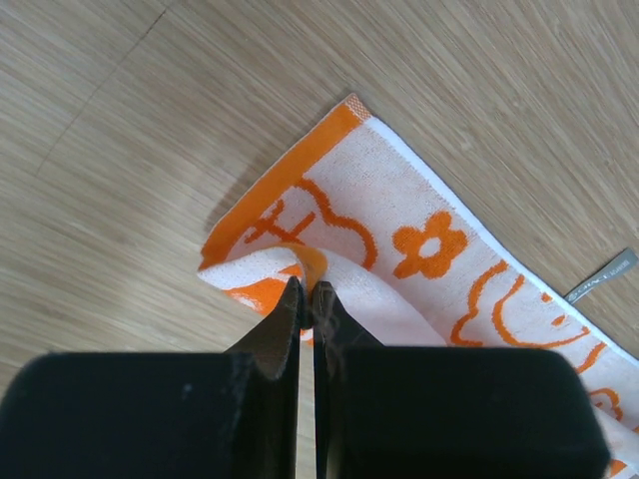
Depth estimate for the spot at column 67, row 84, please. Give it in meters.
0.172

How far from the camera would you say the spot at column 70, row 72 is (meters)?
0.170

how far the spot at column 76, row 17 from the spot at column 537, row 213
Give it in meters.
0.265

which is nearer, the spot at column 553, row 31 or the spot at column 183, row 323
spot at column 553, row 31

